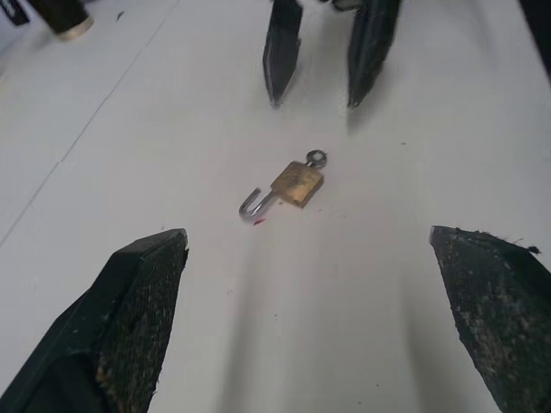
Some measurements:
Query: How far off is pixel (366, 196) from pixel (494, 255) (m)?
Result: ~0.13 meters.
Query: How far off is pixel (546, 307) from pixel (276, 25) (m)?
Result: ~0.24 meters.
Query: How far off is pixel (304, 200) from pixel (515, 320) (m)?
Result: ~0.15 meters.
Query: Please tell me the depth of pixel (304, 200) as seen from the camera. In m, please.
Result: ~0.21 meters.
Query: Quick one: depth of pixel (494, 255) (m)?
Result: ~0.07 meters.
Query: Determine whether pixel (276, 25) is located at a distance greater than 0.18 meters from the camera. Reply YES or NO.
Result: YES.
Query: From this vantage point, how far off is pixel (366, 196) (m)?
Result: ~0.20 meters.
Query: Give me the depth of pixel (546, 307). In m, please.
Result: ~0.06 meters.
